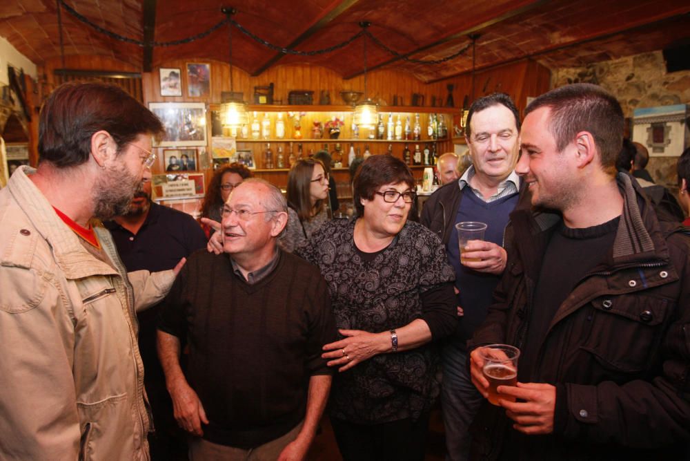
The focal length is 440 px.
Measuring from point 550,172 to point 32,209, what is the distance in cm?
161

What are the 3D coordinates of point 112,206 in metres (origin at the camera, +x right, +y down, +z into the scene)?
(-0.78, -0.08, 1.47)

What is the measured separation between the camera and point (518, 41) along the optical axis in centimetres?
625

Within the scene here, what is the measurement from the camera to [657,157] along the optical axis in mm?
5926

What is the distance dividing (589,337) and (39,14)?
20.2 ft

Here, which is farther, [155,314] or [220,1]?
[220,1]

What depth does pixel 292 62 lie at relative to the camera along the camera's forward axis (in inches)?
312

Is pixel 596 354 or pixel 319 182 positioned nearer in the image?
pixel 596 354

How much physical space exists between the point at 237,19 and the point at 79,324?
18.6ft

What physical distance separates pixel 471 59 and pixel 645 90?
259 cm

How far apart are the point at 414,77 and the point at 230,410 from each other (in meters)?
8.20

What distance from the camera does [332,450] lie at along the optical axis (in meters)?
3.30

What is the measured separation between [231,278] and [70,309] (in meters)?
0.73

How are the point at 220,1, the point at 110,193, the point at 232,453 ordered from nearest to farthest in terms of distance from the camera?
the point at 110,193 → the point at 232,453 → the point at 220,1

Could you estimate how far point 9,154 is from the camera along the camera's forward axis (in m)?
5.21

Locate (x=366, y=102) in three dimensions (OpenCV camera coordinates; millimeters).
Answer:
(317, -1864, 6395)

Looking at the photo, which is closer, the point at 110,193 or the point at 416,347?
the point at 110,193

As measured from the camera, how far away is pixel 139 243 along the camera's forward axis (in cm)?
256

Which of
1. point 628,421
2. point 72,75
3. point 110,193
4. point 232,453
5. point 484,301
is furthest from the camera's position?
point 72,75

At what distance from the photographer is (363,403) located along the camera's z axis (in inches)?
79.9

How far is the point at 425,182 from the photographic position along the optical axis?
6.34 metres

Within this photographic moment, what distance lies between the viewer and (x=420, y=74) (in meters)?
8.66

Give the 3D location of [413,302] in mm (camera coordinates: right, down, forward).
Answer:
(324, 338, 2064)
